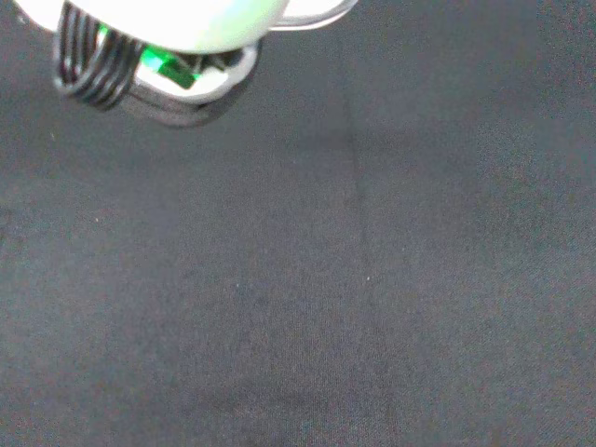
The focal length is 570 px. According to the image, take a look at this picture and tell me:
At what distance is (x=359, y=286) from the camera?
23.8cm

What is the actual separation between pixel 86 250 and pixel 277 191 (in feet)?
0.312

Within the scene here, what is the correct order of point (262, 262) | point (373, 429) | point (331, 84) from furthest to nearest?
point (331, 84) > point (262, 262) > point (373, 429)

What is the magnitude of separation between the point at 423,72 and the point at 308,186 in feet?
0.376

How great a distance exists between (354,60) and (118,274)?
7.76 inches

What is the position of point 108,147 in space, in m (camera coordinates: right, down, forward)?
(-0.109, -0.044, 0.324)

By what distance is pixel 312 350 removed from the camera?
8.65 inches

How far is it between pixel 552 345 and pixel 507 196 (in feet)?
0.253

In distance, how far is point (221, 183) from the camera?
0.957 ft

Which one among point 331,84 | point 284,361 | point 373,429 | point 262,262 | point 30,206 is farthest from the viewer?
point 331,84

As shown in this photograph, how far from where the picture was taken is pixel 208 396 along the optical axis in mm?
212

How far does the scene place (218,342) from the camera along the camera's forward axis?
0.227 metres

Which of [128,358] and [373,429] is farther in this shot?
[128,358]

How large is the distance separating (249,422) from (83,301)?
0.096 meters

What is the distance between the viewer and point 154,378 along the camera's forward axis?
0.721ft

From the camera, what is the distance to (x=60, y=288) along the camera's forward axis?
0.256 metres

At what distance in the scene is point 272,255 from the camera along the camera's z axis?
255mm

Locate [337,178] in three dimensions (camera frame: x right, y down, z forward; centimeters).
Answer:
(1.9, -2.3, 28.5)

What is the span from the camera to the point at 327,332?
22.4 cm

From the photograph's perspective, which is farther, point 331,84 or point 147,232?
point 331,84

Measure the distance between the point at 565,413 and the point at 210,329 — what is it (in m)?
0.133

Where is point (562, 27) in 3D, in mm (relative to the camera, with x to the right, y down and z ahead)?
(162, -122, 355)
